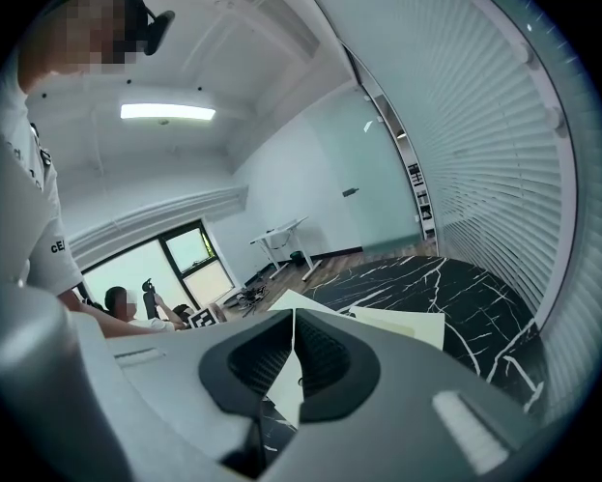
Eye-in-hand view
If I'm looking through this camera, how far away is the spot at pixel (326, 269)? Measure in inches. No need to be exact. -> 95
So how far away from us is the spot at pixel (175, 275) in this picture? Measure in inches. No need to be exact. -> 88
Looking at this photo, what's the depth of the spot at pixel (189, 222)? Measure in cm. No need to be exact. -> 259
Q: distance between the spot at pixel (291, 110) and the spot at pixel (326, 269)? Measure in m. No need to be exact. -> 2.77
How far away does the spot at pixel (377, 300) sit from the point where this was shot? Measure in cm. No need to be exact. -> 45
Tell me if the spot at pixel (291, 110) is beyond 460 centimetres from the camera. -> no
